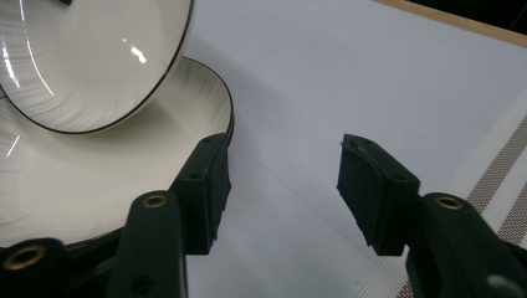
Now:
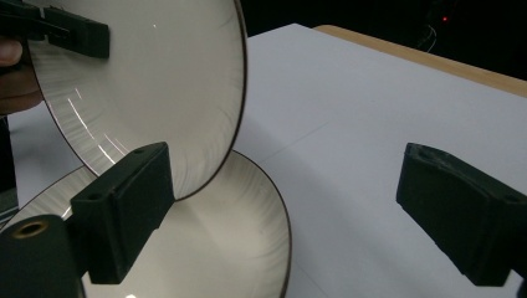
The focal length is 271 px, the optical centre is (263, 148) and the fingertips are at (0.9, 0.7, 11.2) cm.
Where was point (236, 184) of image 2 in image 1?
[193, 86]
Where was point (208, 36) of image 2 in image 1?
out of view
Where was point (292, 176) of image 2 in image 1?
[247, 89]
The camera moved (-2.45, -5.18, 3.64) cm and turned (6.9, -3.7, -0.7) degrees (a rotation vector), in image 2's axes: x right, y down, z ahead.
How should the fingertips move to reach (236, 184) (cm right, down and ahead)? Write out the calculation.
In image 1: (193, 86)
Lens distortion: small
Without the rotation = (193, 86) rotated by (-6.9, 3.7, 0.7) degrees = (213, 120)
Parallax in y = 120 − 184 = -64 px
Pixels from centre = 120 − 148 = -28 px
Depth = (focal length × move down − pixels from centre × move ahead) / parallax = (271 × (-5.18) − (-28) × 3.64) / (-64) = (-1403.78 − (-101.92)) / (-64) = -1301.86 / (-64) = 20.3 cm
Right of the camera = (x − centre x) × depth / focal length = (236 − 263) × 20.3 / 271 = -2.0 cm
Down from the camera = (y − centre y) × depth / focal length = (184 − 148) × 20.3 / 271 = 2.7 cm
From the fingertips = (right, down, depth) − fingertips = (-2.0, 2.7, 20.3) − (0.9, 0.7, 11.2) = (-2.9, 2.0, 9.1) cm
Is that point where the fingertips would close? no
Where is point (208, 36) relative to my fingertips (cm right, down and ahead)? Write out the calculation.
In image 1: out of view, so can't triangulate
Depth by eye ≈ 14.2 cm
Right of the camera = (x − centre x) × depth / focal length = (208 − 263) × 14.2 / 271 = -2.9 cm
Down from the camera = (y − centre y) × depth / focal length = (36 − 148) × 14.2 / 271 = -5.9 cm
From the fingertips = (right, down, depth) − fingertips = (-2.9, -5.9, 14.2) − (0.9, 0.7, 11.2) = (-3.8, -6.6, 3.0) cm
Is that point where the fingertips would close? no
